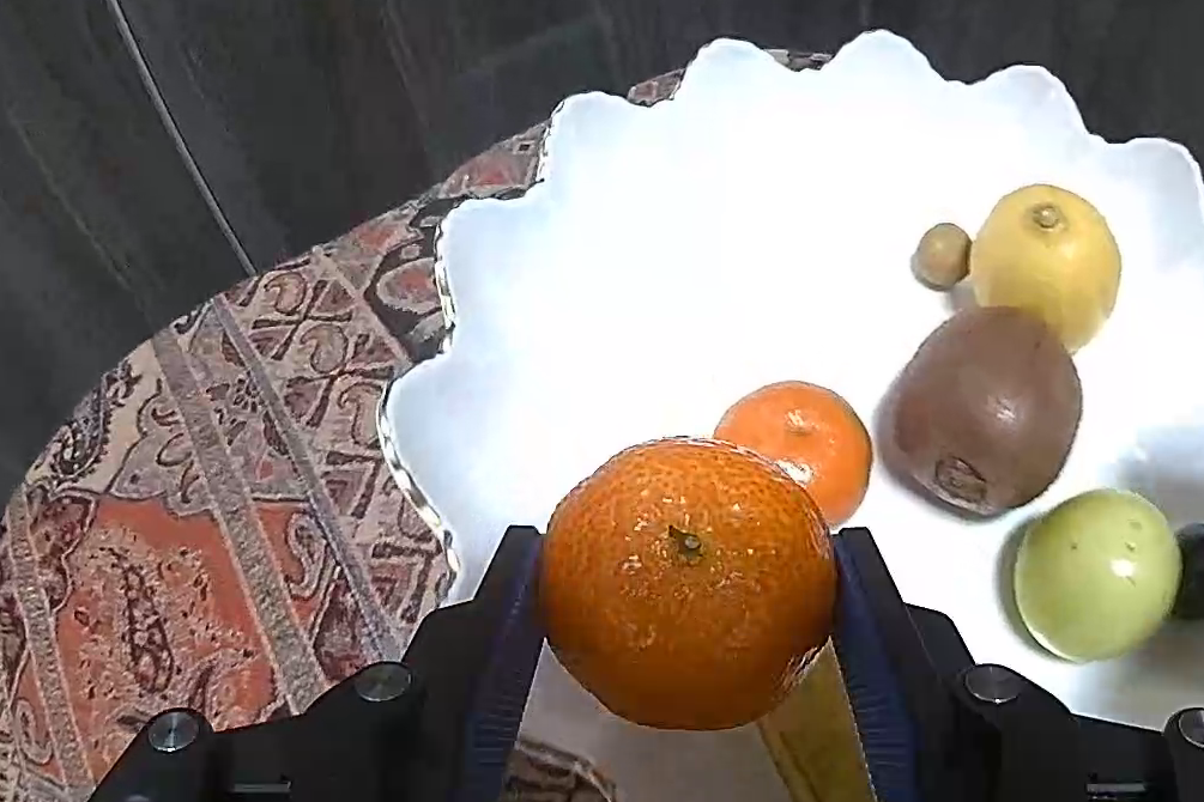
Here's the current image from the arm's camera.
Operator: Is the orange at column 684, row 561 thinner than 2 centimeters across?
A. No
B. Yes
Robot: A. No
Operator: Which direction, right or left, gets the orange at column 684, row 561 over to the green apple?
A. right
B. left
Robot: A. right
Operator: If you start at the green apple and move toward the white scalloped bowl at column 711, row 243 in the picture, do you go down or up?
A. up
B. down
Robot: A. up
